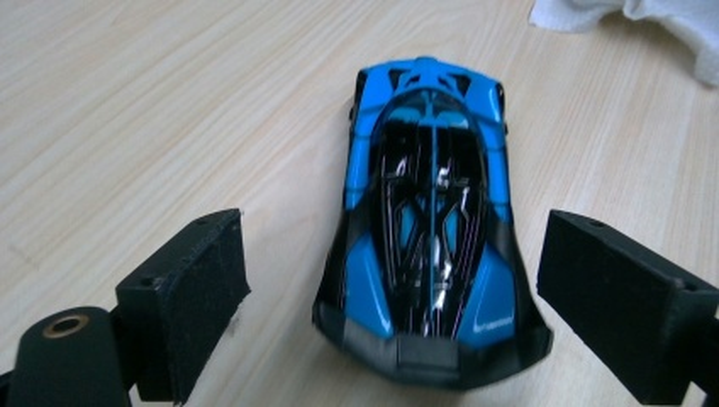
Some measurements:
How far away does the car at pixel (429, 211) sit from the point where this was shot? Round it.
13 centimetres

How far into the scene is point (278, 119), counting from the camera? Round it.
19 centimetres

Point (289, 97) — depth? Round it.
19 centimetres

